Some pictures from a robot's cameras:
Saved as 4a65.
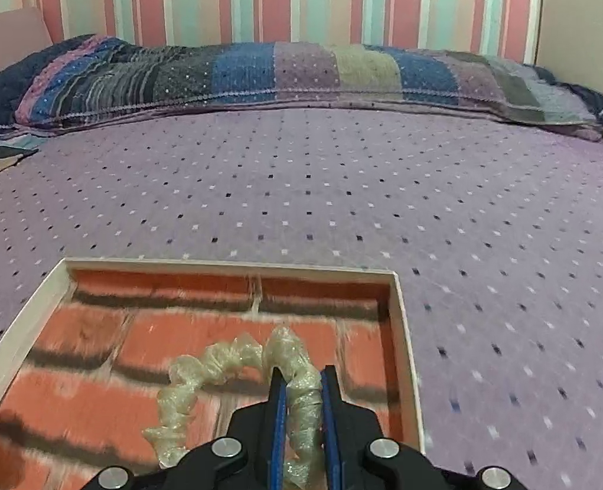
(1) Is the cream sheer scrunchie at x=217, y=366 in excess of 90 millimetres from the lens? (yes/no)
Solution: Yes.
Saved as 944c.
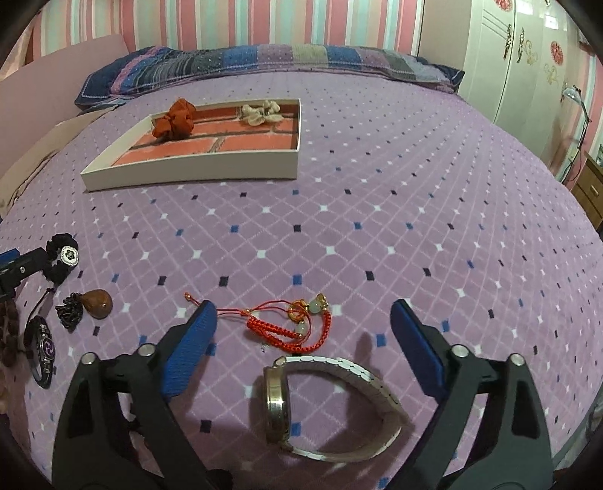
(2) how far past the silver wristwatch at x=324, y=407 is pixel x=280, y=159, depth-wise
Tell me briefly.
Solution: Roughly 124 millimetres.
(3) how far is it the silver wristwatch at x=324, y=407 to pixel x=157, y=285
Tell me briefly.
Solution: Somewhere around 148 millimetres.
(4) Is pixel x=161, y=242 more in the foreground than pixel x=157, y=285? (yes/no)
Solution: No.
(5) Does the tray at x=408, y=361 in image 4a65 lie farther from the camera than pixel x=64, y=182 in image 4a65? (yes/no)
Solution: No.
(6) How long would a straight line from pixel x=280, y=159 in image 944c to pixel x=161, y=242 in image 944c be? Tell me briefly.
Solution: 145 millimetres
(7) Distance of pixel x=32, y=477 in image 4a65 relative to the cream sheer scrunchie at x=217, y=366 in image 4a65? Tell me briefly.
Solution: 203 millimetres
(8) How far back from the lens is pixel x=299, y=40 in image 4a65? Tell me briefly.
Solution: Roughly 1372 millimetres from the viewpoint.
